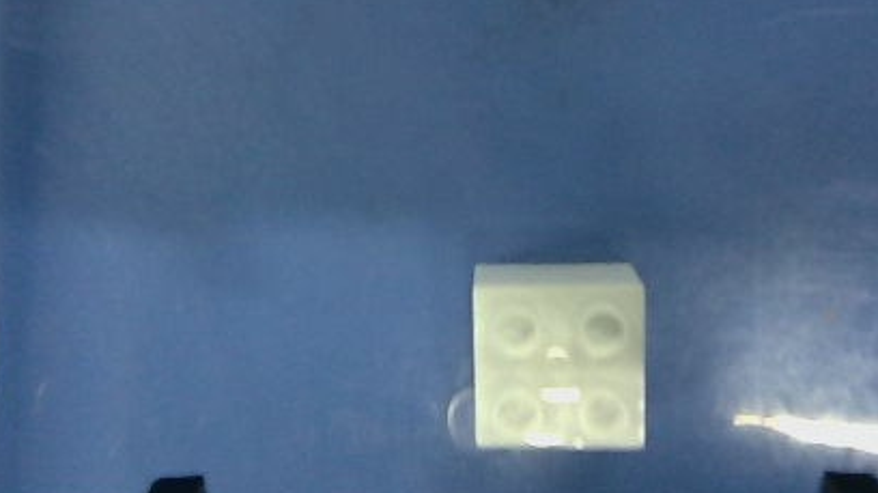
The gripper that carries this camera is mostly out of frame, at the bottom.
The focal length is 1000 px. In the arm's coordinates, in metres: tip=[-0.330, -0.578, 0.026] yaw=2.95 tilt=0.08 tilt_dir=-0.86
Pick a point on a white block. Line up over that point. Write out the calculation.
White block: at (556, 328)
Spot straight below the gripper: (516, 437)
Offset right in the picture ≈ 0.008 m
Offset up in the picture ≈ 0.020 m
Picture right, in the arm's axes = (cos(yaw), sin(yaw)) = (cos(2.95), sin(2.95)) = (-0.982, 0.190)
Picture up, in the arm's axes = (-sin(yaw), cos(yaw)) = (-0.190, -0.982)
Move = offset right × picture right + offset up × picture up = 0.008 × (-0.982, 0.190) + 0.020 × (-0.190, -0.982) = (-0.012, -0.018) m
Goal = tip + move = (-0.330, -0.578) + (-0.012, -0.018) = (-0.342, -0.596) m
Distance to move = √((-0.012)² + (-0.018)²) = 0.022 m
Lined up already (within 0.02 m)? 0.022 ≥ 0.02, so no
